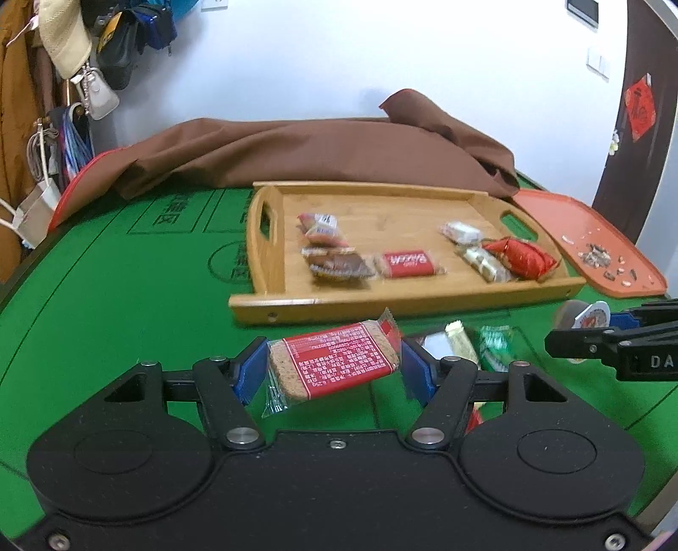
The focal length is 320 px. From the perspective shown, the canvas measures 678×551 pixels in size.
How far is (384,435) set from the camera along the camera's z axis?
62 millimetres

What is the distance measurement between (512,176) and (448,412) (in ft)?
2.035

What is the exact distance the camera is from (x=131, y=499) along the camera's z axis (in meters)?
0.034

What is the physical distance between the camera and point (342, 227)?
369 mm

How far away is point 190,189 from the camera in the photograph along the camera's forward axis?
18.41 inches

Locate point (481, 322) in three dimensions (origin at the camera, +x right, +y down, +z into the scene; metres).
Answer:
(0.132, 0.051, 0.266)

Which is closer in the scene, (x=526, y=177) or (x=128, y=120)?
(x=526, y=177)

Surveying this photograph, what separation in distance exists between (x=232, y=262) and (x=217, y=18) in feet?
2.893

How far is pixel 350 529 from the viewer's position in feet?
0.119

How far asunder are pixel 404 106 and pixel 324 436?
793 mm

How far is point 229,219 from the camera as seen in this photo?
0.390 metres

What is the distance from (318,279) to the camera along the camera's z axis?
28.4 centimetres

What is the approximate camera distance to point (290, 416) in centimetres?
18.3

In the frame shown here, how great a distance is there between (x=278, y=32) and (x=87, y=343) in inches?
37.19

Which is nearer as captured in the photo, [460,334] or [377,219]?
[460,334]

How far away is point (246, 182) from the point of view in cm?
46.5

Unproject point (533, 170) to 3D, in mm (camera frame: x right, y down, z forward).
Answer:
(806, -399, 1078)

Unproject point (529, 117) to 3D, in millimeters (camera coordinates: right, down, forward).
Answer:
(734, -573, 946)

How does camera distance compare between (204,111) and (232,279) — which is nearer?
(232,279)

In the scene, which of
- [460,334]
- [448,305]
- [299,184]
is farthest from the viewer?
[299,184]

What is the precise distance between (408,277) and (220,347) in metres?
0.180

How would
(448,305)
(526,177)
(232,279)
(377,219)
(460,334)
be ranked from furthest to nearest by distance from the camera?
1. (526,177)
2. (377,219)
3. (232,279)
4. (448,305)
5. (460,334)

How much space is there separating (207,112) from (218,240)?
0.751 meters
